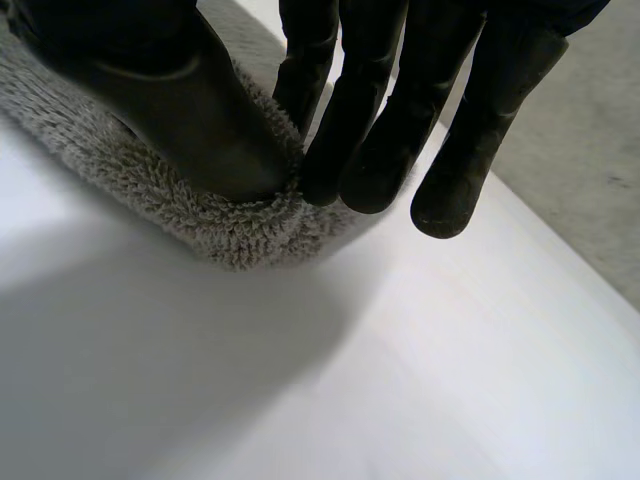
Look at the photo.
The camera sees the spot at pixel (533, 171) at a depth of 61 cm.
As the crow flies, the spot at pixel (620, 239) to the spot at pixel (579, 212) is 7 cm.
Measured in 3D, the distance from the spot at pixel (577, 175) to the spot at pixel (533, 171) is 6 cm.
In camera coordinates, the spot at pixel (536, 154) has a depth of 60 cm.
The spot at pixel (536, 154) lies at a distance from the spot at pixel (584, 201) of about 10 cm.
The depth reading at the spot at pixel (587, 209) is 59 cm.
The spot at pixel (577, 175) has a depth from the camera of 58 cm.
